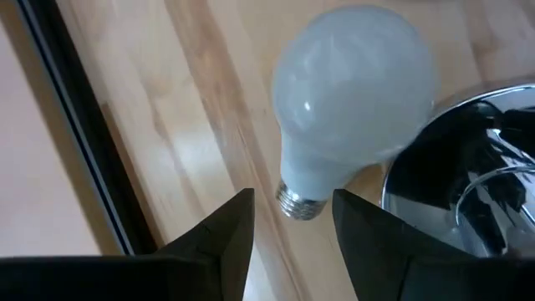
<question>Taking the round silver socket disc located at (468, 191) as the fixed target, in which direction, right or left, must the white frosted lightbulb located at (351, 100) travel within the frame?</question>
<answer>Right</answer>
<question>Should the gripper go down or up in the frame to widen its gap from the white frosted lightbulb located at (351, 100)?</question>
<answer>Down</answer>
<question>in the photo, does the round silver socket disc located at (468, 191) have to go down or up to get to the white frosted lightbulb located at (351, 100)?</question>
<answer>Up</answer>
